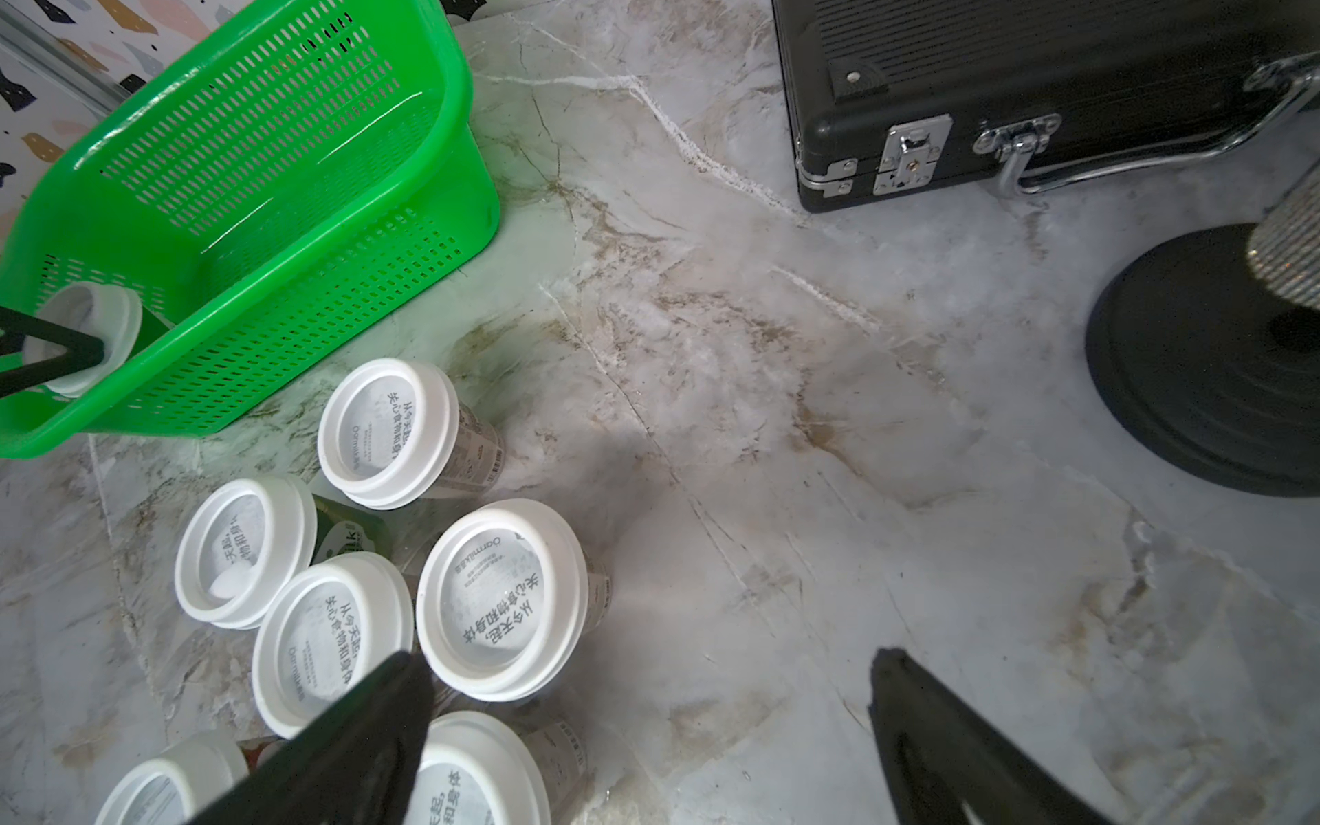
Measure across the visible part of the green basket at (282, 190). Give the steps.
Real size ~ 25.0 cm
Edges: (130, 99), (311, 364)
Apparent size = sqrt((311 - 130)**2 + (364 - 99)**2) = 321 px
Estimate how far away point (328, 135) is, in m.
0.413
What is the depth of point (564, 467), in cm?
27.6
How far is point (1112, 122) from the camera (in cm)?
21.9
